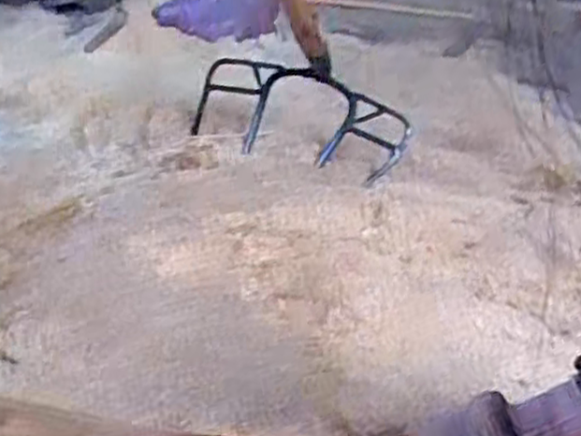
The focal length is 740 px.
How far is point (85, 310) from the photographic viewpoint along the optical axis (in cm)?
73.8

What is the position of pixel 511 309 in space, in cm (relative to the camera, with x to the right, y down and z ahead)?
(24.4, 10.1, 82.5)

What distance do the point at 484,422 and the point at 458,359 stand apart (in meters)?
0.278

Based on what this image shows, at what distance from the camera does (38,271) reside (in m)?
0.785

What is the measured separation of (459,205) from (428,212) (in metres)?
0.069

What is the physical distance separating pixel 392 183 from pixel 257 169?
19.5 centimetres

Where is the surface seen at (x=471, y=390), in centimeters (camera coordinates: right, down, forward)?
(17.4, 16.6, 72.0)

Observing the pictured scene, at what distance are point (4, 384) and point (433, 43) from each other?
1537 mm

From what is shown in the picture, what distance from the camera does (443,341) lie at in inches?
30.12

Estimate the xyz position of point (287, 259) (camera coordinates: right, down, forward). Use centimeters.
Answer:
(-0.3, 4.6, 82.8)

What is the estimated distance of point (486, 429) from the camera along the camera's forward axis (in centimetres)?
47.0

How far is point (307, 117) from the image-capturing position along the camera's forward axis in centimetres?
130.4

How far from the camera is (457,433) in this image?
18.61 inches

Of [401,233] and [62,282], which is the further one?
[401,233]

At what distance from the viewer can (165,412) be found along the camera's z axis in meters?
0.643

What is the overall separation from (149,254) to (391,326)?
10.50 inches

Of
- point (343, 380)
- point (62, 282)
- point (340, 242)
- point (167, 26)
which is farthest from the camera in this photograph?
point (167, 26)

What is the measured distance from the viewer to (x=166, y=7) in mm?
1477

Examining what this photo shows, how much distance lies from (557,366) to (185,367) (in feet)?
1.214

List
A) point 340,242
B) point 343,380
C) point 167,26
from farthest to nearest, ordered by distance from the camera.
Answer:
1. point 167,26
2. point 340,242
3. point 343,380

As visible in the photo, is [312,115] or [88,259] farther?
[312,115]

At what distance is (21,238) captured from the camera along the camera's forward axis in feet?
2.759

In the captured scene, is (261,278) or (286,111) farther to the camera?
(286,111)
